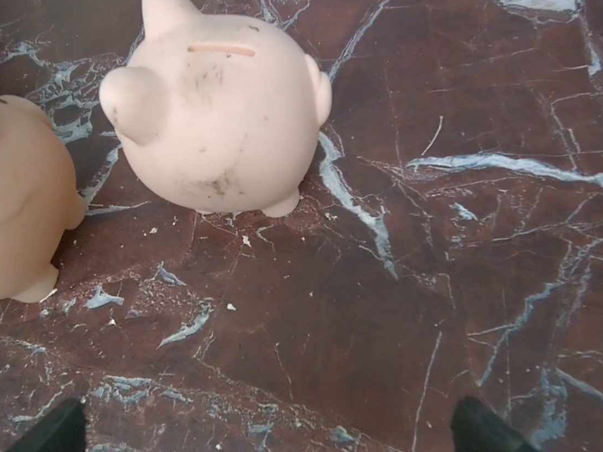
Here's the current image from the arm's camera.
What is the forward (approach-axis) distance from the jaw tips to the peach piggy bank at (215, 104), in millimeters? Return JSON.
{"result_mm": 108}
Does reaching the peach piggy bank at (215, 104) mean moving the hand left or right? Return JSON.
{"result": "left"}
